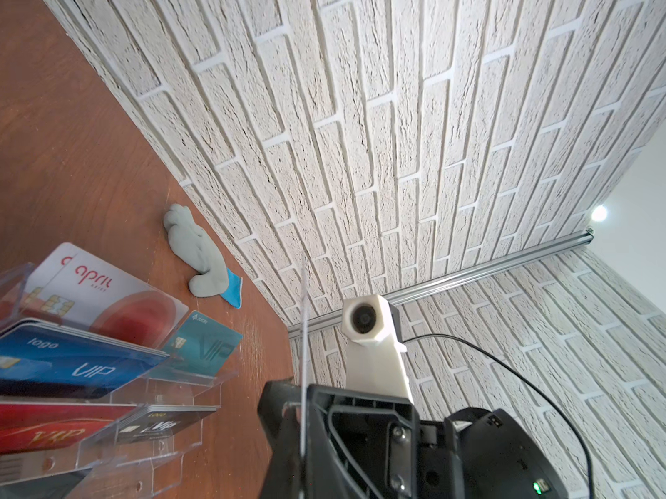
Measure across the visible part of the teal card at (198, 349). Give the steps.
Actual size ≈ 4.8 cm
Edge pixels: (187, 372), (214, 320)
Size in the image = √((214 − 187)² + (372 − 320)²) = 59 px
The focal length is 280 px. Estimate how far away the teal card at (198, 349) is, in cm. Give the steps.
Depth = focal length × actual size ÷ size in the image = 280 × 4.8 ÷ 59 = 22.8 cm
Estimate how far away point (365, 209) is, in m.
0.638
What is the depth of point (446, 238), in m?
0.761
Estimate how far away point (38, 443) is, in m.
0.158
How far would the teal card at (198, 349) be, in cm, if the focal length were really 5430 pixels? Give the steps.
Depth = focal length × actual size ÷ size in the image = 5430 × 4.8 ÷ 59 = 441.8 cm
